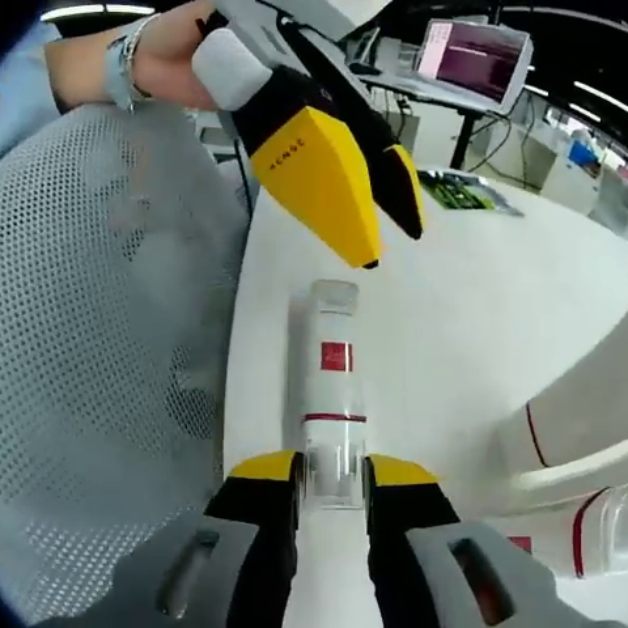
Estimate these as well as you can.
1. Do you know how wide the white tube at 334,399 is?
0.026m
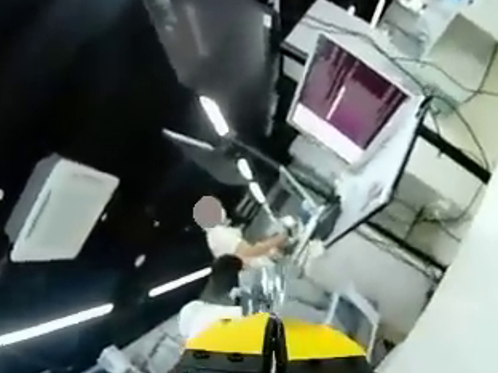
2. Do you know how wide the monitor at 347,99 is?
0.217m
